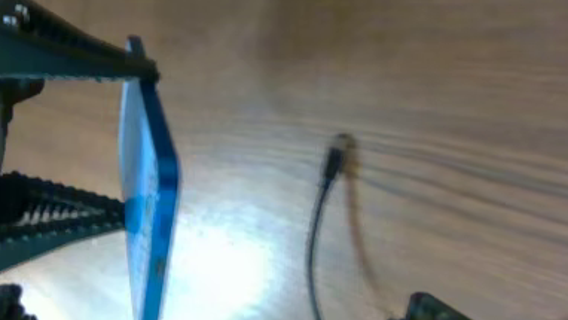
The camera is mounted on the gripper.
Comparing point (x=342, y=210) and point (x=98, y=88), the more distant object is point (x=98, y=88).
The 3D distance between point (x=226, y=148) and point (x=98, y=88) comes to 0.166 m.
Between point (x=564, y=27) and point (x=226, y=148), the nearer to the camera turns out to be point (x=564, y=27).
